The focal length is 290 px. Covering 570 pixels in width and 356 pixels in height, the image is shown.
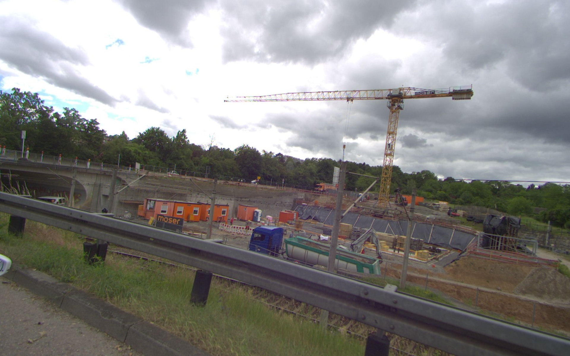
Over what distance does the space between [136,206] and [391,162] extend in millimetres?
53483

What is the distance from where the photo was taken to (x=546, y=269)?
108 feet

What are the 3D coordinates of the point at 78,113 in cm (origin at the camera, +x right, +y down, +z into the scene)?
(-3980, -1341, 5609)

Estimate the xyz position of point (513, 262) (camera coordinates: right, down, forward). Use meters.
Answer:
(26.53, 8.66, 34.27)

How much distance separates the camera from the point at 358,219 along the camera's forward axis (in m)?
66.2

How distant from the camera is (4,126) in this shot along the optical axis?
49.3 metres

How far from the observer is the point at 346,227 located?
53.2m

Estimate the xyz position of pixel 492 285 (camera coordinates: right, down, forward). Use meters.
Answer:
(22.93, 10.62, 32.50)

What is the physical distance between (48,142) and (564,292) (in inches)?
2939

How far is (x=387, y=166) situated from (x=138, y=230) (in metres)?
54.9

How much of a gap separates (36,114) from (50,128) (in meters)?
3.76

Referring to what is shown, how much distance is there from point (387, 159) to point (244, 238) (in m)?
43.5

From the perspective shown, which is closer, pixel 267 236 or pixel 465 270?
pixel 267 236

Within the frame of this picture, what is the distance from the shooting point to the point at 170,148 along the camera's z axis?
70.7 meters

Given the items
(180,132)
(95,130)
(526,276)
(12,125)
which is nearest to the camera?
(526,276)

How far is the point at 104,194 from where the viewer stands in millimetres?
42134

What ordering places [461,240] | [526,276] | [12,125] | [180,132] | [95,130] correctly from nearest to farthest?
[526,276] < [12,125] < [461,240] < [95,130] < [180,132]

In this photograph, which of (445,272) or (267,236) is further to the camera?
(445,272)

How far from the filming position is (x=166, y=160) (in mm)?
71059

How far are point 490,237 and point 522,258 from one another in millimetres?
4960

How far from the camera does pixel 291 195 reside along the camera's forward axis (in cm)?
7780

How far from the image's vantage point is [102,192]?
139ft

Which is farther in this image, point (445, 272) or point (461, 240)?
point (461, 240)
